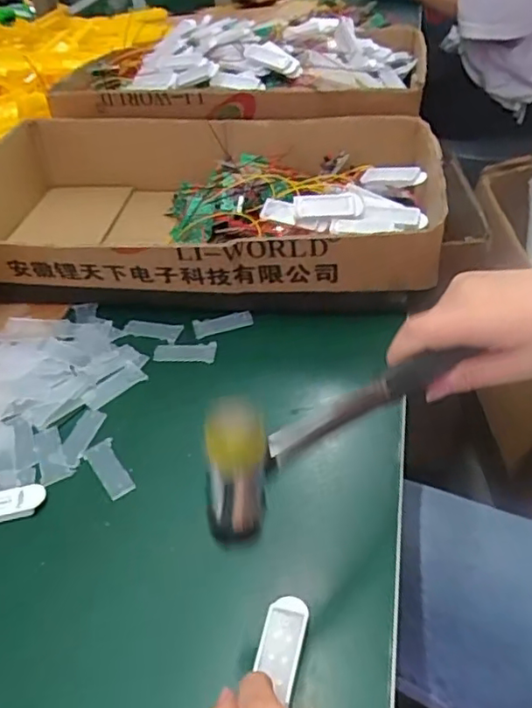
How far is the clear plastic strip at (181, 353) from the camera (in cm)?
46.2
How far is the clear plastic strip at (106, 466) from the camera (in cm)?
38.2
